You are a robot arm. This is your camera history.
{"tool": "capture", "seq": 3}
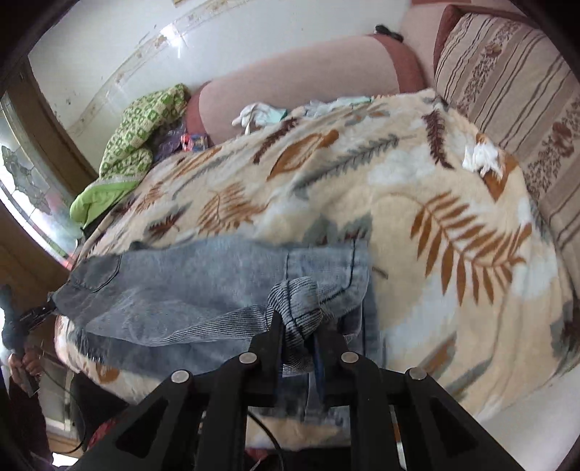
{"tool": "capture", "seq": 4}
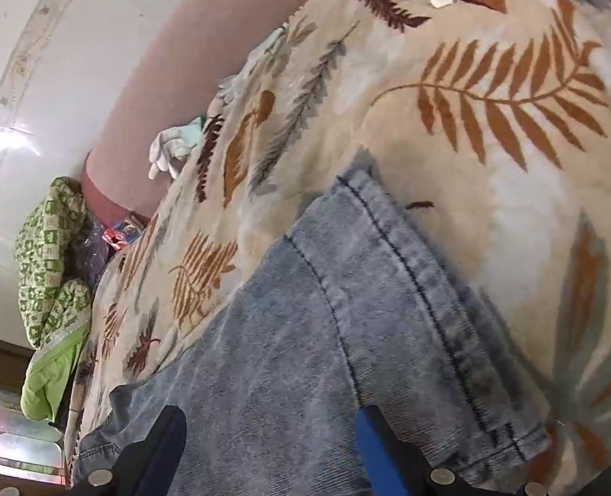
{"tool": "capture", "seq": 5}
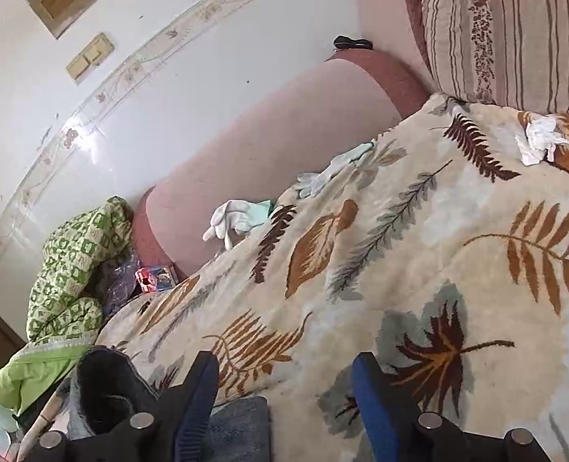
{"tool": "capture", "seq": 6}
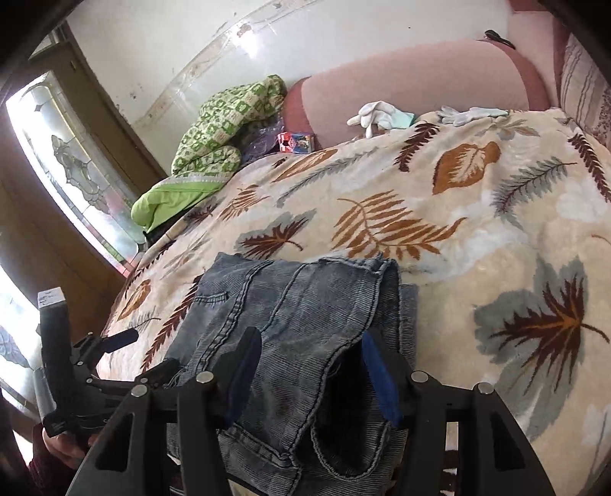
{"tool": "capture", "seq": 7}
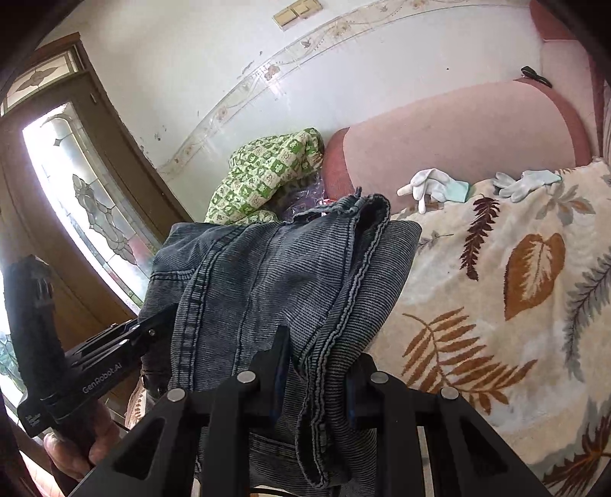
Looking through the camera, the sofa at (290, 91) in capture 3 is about 519 mm away.
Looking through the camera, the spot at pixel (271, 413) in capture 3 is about 165 mm away.
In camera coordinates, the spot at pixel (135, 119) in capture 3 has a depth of 584 mm.
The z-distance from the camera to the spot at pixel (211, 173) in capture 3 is 477 mm.
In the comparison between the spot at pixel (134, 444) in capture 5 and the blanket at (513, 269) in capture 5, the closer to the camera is the spot at pixel (134, 444) in capture 5.
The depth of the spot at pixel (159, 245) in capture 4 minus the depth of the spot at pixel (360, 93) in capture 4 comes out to 261 mm.
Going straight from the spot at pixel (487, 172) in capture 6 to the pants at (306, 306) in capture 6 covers 280 mm.
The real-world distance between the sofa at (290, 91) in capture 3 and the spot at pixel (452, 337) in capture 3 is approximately 679 mm.
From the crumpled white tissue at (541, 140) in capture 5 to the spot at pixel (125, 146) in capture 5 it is 1033 mm.
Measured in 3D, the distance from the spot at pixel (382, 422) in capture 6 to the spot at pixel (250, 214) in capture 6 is 434 mm.
